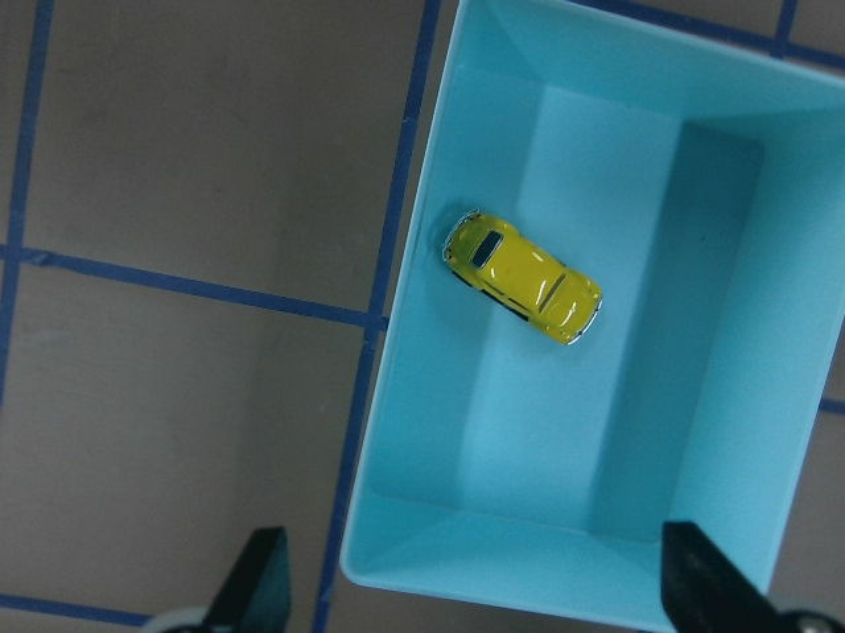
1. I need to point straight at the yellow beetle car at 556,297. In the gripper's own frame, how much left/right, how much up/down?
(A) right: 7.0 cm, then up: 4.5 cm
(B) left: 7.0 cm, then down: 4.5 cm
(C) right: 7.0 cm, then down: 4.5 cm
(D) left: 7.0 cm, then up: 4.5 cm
A
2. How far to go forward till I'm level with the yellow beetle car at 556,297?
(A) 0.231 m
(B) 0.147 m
A
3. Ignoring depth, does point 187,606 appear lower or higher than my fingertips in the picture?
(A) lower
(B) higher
A
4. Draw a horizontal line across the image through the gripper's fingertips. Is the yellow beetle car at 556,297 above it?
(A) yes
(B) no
A
